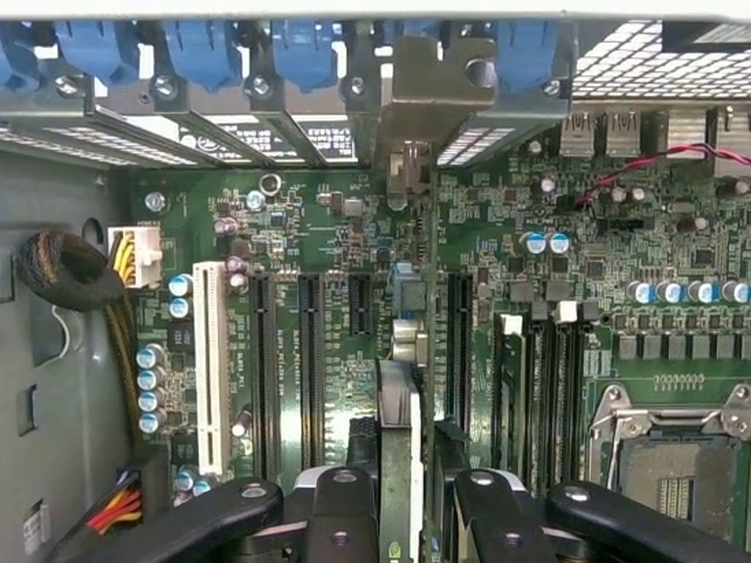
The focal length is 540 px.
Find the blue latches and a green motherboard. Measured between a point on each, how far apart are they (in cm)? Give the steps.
Blue latches: pixel (202, 56), depth ≈ 9.9 cm
Green motherboard: pixel (311, 236), depth ≈ 22.3 cm
Gap across the image ≈ 2.7 cm
Depth gap = 22.3 - 9.9 = 12.4 cm
Distance = √(gap across the image² + depth gap²) = √(2.7² + 12.4²) = 12.7 cm
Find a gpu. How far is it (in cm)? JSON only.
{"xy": [400, 441], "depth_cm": 14.3}
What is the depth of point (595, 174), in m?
0.221
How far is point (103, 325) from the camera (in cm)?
21.3
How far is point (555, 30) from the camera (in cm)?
9.8
